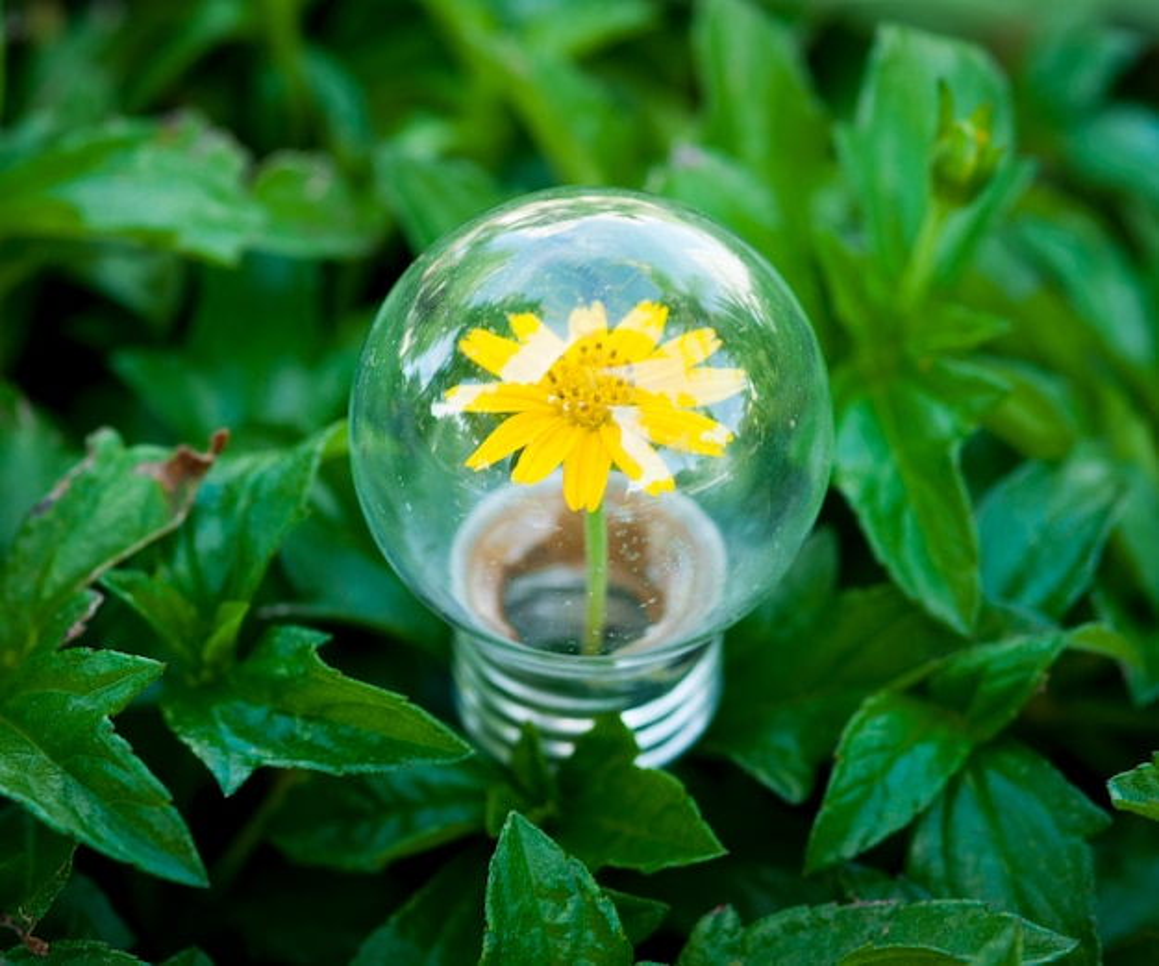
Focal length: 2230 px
the yellow flower at (x=595, y=398) camera depth (centimetres): 21.0
depth at point (x=39, y=161) (centimetres): 27.3
Distance (the green flower stem at (x=595, y=580), point (x=417, y=817)) (centimetres): 3.6
depth to the broad green leaf at (x=867, y=935) (centimetres): 21.3
